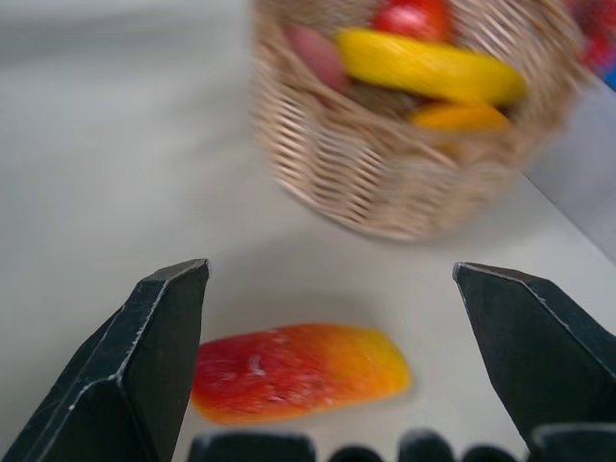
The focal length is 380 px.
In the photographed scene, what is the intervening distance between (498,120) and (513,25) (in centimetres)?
7.4

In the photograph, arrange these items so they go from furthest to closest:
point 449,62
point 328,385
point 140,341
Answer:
1. point 449,62
2. point 328,385
3. point 140,341

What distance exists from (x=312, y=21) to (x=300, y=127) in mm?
121

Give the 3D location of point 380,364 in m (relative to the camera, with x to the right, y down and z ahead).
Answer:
(0.039, 0.067, 0.192)

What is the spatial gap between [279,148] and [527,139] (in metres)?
0.139

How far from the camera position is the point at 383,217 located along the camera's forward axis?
9.42 inches

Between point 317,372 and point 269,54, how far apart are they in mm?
165

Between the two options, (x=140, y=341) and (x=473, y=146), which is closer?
(x=140, y=341)

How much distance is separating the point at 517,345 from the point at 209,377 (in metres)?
0.141

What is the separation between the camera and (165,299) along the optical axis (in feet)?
0.235

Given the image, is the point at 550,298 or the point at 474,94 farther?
the point at 474,94

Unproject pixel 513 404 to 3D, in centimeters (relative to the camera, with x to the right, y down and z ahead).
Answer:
(4.3, 3.6, 7.8)

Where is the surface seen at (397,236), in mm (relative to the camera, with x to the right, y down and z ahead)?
(63, 4, 258)

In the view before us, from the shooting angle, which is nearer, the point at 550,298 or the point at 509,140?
the point at 550,298

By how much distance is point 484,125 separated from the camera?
0.250 meters

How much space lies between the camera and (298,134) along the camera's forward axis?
0.712ft

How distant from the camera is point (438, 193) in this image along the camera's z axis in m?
0.212

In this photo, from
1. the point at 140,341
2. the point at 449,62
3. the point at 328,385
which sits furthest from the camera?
the point at 449,62

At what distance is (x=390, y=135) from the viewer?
181 mm

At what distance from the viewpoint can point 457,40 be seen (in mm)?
301

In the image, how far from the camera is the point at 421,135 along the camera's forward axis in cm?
17.8

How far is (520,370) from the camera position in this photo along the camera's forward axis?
0.076 metres
